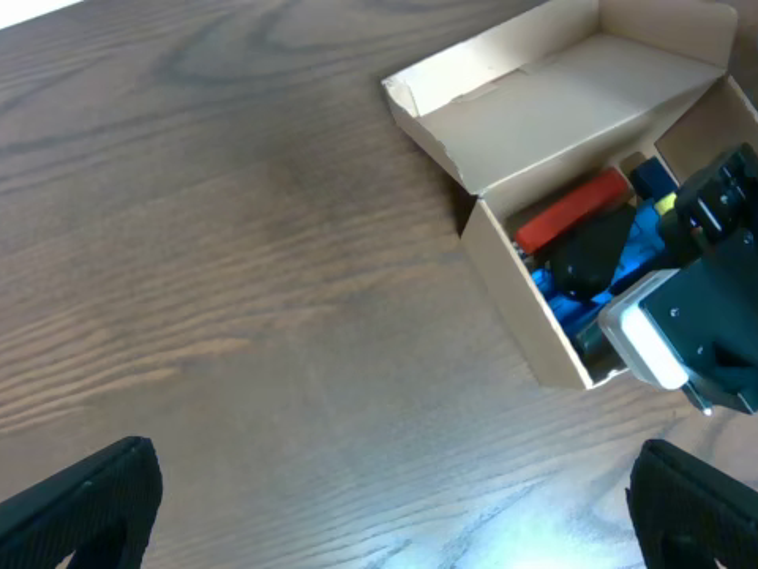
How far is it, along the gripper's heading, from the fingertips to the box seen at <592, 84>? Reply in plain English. The axial distance from the jaws to the box seen at <592, 84> is 329 mm.
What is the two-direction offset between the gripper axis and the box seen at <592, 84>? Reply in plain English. To center the box seen at <592, 84> on the tool axis, the gripper moves 149 mm right and 39 mm up.
